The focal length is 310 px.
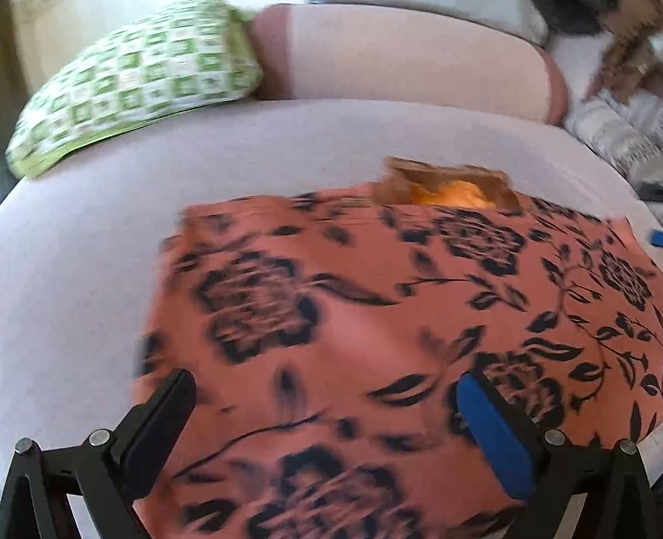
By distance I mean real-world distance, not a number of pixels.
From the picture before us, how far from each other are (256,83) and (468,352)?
0.513 m

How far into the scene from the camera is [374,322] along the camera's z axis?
15.8 centimetres

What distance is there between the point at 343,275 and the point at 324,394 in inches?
2.77

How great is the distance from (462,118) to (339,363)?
51.8cm

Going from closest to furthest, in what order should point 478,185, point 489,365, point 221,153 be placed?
point 489,365 < point 478,185 < point 221,153

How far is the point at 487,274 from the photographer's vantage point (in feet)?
0.614

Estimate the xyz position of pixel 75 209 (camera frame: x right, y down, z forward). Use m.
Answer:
(-0.313, -0.077, 0.281)

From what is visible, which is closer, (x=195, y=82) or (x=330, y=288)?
(x=330, y=288)

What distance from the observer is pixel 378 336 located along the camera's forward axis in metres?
0.152

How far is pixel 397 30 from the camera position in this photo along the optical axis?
479mm

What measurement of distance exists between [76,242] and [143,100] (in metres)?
0.277

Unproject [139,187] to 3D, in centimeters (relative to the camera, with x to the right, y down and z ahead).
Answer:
(-21.9, -9.6, 29.8)

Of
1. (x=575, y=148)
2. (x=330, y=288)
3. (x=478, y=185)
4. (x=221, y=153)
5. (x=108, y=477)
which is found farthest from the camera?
(x=575, y=148)

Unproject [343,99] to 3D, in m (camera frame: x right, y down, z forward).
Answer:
(0.023, -0.307, 0.501)

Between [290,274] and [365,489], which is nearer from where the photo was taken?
[365,489]

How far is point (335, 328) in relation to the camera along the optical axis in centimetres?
15.6

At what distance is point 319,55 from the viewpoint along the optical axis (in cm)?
49.4

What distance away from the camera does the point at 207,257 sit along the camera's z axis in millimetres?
192

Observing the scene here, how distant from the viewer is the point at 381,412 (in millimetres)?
126

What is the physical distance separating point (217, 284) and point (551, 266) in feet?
0.775

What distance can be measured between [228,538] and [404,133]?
0.453 metres

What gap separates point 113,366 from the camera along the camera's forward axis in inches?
6.21

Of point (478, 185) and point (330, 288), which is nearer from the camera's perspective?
point (330, 288)
